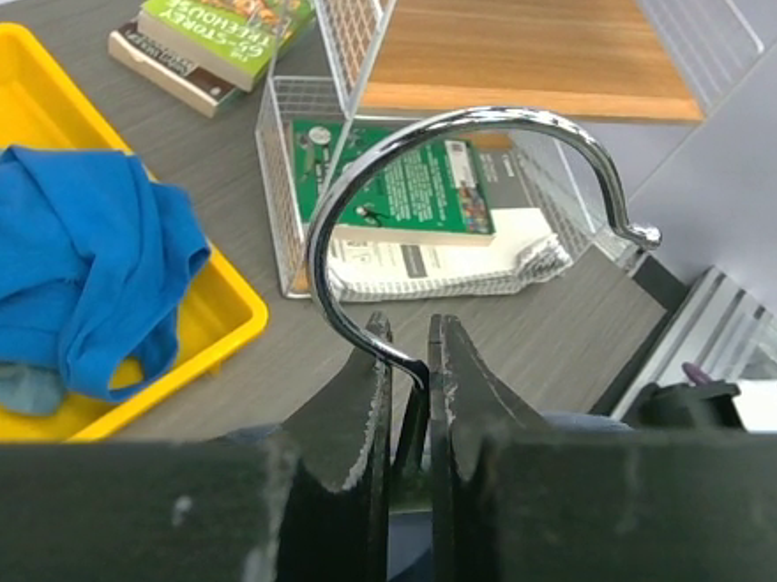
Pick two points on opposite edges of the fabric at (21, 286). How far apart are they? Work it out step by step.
Real size ≈ 16.1 cm
Endpoints: (0, 359), (62, 152)
Apparent size = √((62 − 0)² + (359 − 152)²) = 216 px
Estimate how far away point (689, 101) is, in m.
0.56
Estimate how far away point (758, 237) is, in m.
0.79
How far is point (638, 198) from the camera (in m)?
0.86
